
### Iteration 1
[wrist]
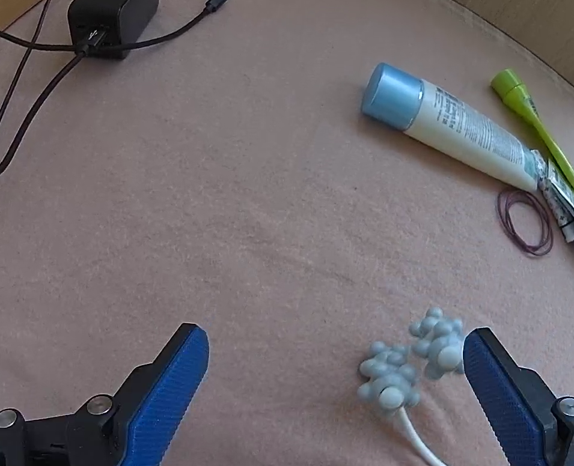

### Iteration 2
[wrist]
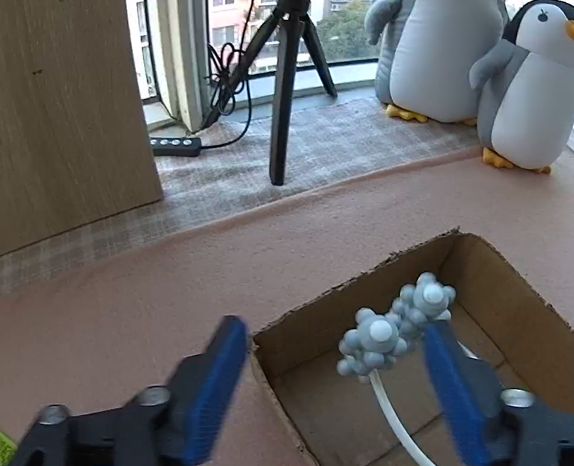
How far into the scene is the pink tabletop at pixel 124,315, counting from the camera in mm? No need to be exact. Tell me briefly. Depth: 258 millimetres.
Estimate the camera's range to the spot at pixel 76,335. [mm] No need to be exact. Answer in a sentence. Its depth is about 245 millimetres.
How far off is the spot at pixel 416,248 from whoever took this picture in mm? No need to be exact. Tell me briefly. About 217 millimetres.
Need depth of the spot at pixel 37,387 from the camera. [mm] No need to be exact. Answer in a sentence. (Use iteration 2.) It's roughly 214 millimetres from the lens.
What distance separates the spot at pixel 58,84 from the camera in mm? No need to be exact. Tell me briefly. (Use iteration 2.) Somewhere near 240 millimetres.
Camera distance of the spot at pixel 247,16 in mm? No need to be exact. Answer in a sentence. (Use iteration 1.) It's about 239 millimetres away.
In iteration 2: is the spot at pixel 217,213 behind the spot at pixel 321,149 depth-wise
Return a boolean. false
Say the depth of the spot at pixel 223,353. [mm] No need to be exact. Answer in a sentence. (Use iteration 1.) Its depth is about 149 millimetres.
